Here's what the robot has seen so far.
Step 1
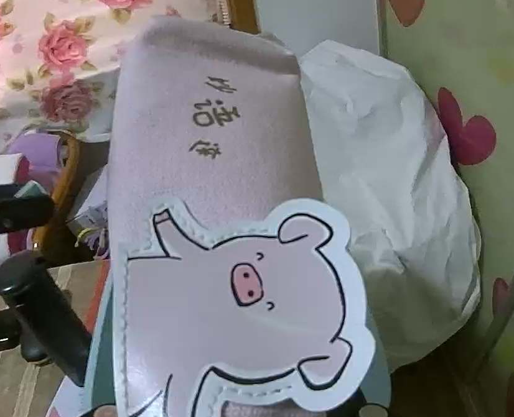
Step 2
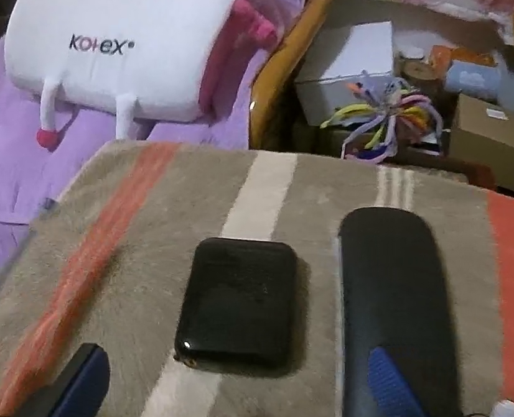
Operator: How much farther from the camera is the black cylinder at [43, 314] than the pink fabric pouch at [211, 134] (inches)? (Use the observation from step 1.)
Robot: By about 9.8 inches.
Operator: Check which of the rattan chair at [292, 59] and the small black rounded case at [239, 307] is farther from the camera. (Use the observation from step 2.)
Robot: The rattan chair is further.
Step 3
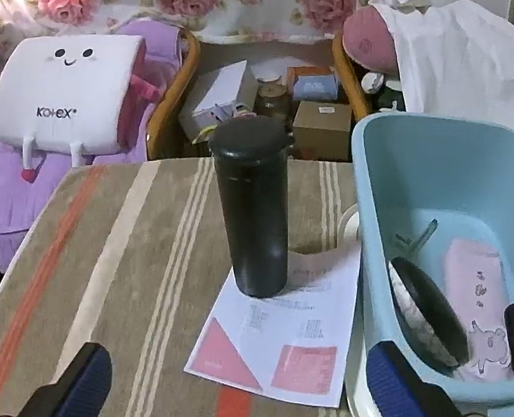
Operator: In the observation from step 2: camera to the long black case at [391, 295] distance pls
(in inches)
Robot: Looks like 7.4 inches.
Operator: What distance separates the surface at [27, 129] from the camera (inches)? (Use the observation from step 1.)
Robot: Roughly 40.2 inches.
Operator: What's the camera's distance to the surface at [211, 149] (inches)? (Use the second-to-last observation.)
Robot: 12.8 inches.
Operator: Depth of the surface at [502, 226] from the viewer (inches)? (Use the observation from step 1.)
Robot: The depth is 26.5 inches.
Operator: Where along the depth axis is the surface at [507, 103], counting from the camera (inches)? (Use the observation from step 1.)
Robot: I'd estimate 23.1 inches.
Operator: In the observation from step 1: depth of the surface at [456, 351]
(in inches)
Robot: It's 36.9 inches away.
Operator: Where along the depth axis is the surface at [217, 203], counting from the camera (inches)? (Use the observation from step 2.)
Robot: I'd estimate 11.1 inches.
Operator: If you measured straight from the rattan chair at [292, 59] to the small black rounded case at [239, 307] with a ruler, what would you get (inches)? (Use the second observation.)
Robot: 15.6 inches or so.
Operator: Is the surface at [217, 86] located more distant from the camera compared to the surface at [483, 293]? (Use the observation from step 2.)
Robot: Yes.
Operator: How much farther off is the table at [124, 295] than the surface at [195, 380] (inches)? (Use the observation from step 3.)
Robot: By about 3.3 inches.
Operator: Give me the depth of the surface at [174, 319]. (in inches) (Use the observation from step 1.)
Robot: 3.2 inches or so.
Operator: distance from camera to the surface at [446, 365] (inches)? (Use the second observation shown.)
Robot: Roughly 6.3 inches from the viewpoint.
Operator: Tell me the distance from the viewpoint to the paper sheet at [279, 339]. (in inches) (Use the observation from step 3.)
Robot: The camera is 15.7 inches from the paper sheet at [279, 339].
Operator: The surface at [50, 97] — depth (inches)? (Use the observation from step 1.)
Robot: Roughly 41.4 inches from the viewpoint.
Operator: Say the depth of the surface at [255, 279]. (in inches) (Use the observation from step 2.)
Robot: Approximately 8.3 inches.
